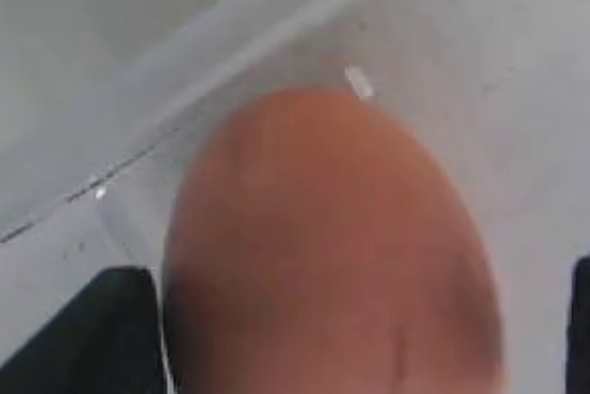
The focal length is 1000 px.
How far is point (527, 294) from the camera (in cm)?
15.1
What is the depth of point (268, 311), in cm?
11.2
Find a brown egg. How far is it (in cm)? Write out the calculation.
Location: (335, 319)
Edges: (166, 328), (501, 328)
Span in pixels = 501 - 166 = 335 px
Actual span ~ 4.0 cm
Distance = focal length * actual span / span in pixels = 1000 * 4.0 / 335 = 11.9 cm
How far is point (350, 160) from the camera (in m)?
0.120
